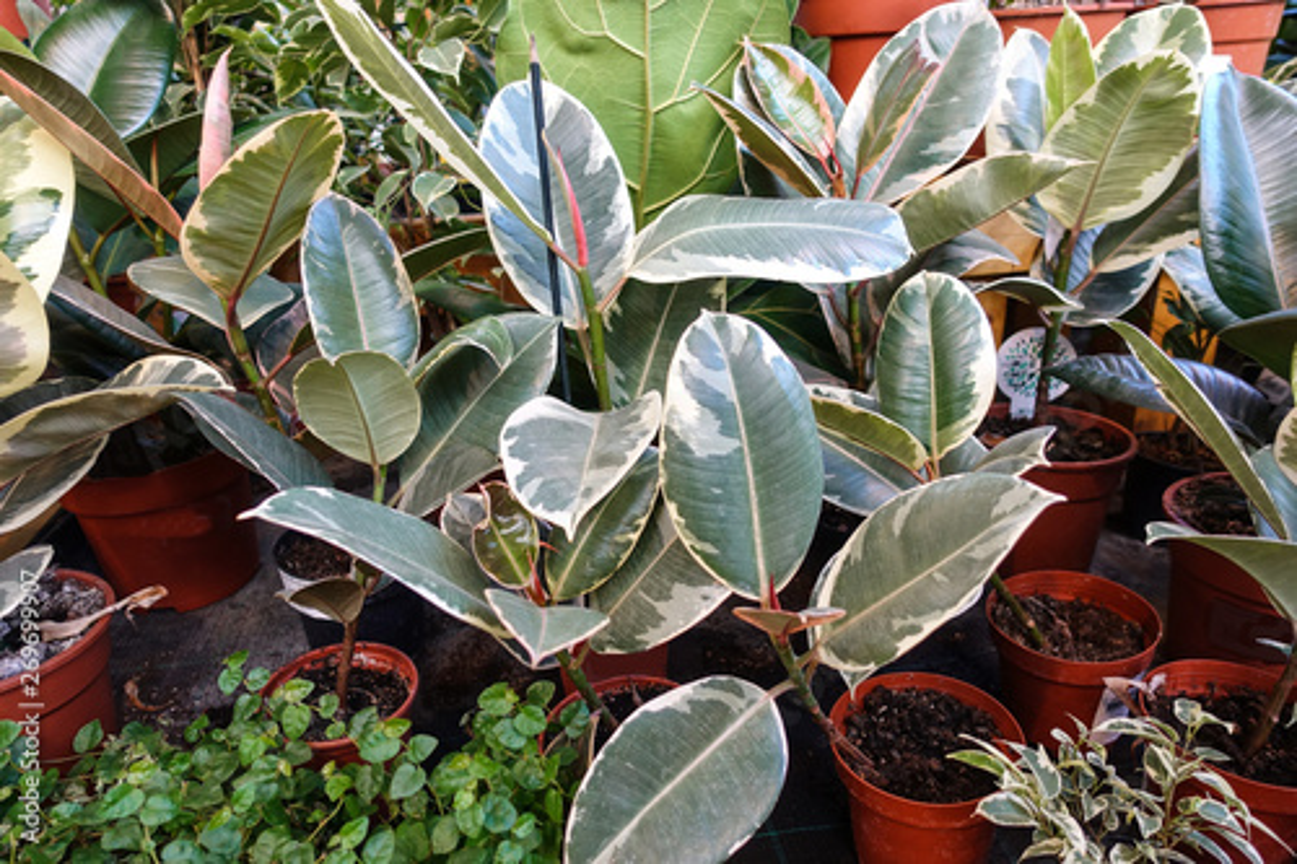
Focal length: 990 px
**Question:** Give me the width of the leaf with white edge at (740, 455), please. Give it in inches. Reply in plain English.
**Answer:** Just about 3 inches.

**Question:** Determine whether the dark red plastic pot at (172, 530) is wider than 4.9 inches.
**Answer:** yes

**Question:** What is the distance between the camera and the leaf with white edge at (740, 455)? Give it in inches. Reply in plain English.
**Answer:** Approximately 19 inches.

**Question:** wondering how long the leaf with white edge at (740, 455) is
Give it in inches. Reply in plain English.
**Answer:** It comes to about 6 inches.

**Question:** Looking at this photo, what's the depth of the dark red plastic pot at (172, 530)? Give it in inches. Reply in plain English.
**Answer:** 32 inches or so.

**Question:** So how far is the dark red plastic pot at (172, 530) from the leaf with white edge at (740, 455)? Give it in inches. Reply in plain English.
**Answer:** About 22 inches.

